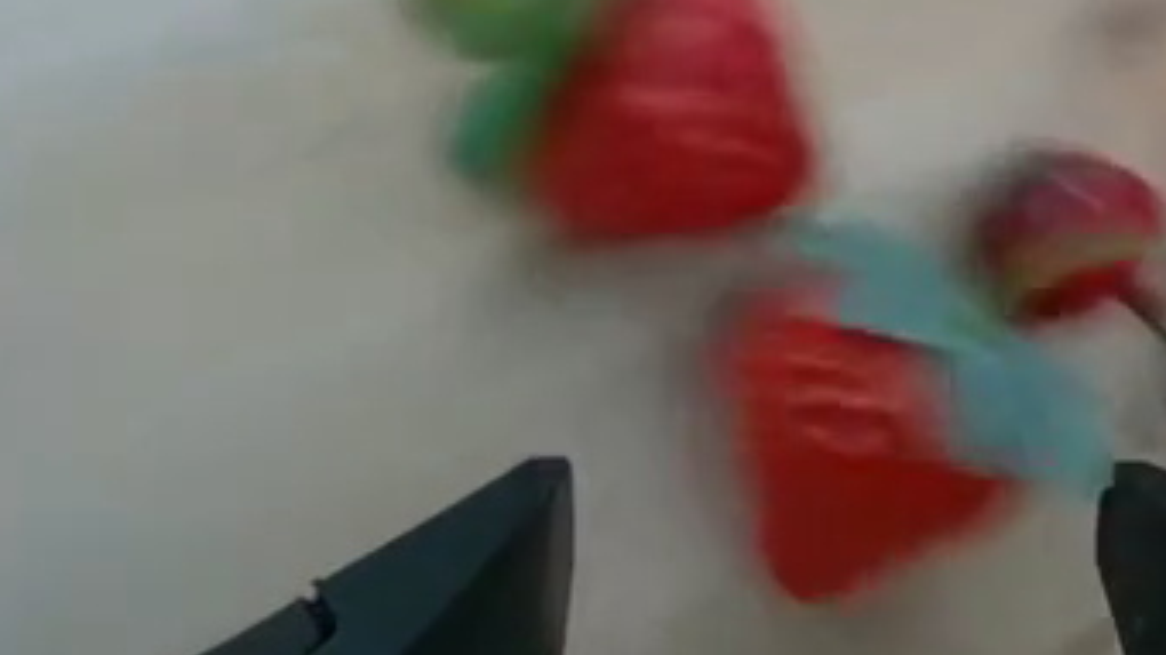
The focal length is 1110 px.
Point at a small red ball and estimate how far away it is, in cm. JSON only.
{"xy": [1068, 214], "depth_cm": 12.6}
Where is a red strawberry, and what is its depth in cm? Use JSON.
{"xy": [862, 492], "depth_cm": 11.0}
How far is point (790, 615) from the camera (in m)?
0.129
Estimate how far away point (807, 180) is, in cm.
12.2
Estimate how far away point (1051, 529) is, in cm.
13.9
